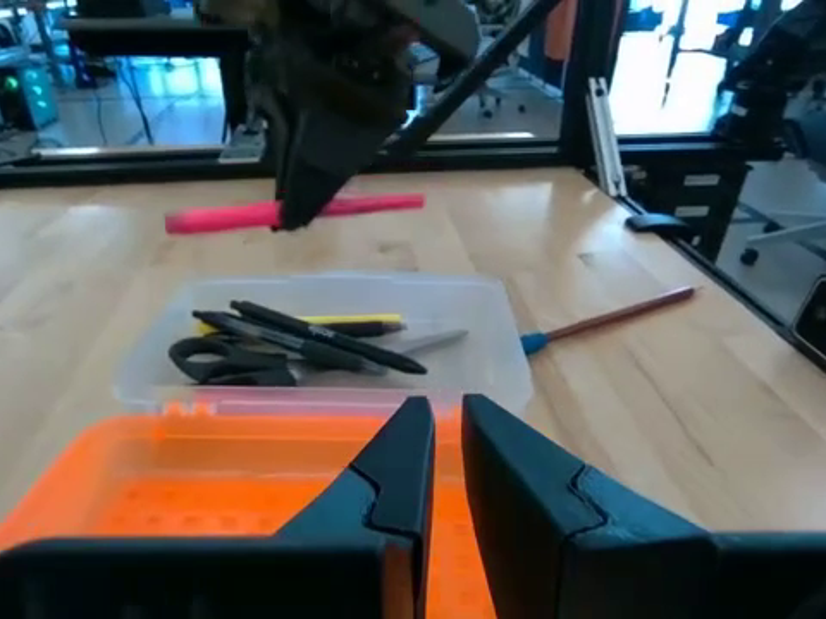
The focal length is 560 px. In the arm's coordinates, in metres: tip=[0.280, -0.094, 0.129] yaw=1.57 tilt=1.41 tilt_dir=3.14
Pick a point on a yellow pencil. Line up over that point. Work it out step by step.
Yellow pencil: pixel (353, 322)
Going straight down, the gripper lands: below the picture
Gap right in the picture ≈ -0.034 m
Gap up in the picture ≈ 0.247 m
Picture right, in the arm's axes = (cos(yaw), sin(yaw)) = (cos(1.57), sin(1.57)) = (0.001, 1.000)
Picture up, in the arm's axes = (-sin(yaw), cos(yaw)) = (-1.000, 0.001)
Move = gap right * picture right + gap up * picture up = -0.034 * (0.001, 1.000) + 0.247 * (-1.000, 0.001) = (-0.247, -0.034) m
Target = tip + move = (0.280, -0.094) + (-0.247, -0.034) = (0.033, -0.128) m
Distance to move = sqrt((-0.247)^2 + (-0.034)^2) = 0.249 m
Lined up before moving (within 0.02 m)? 0.249 >= 0.02, so no
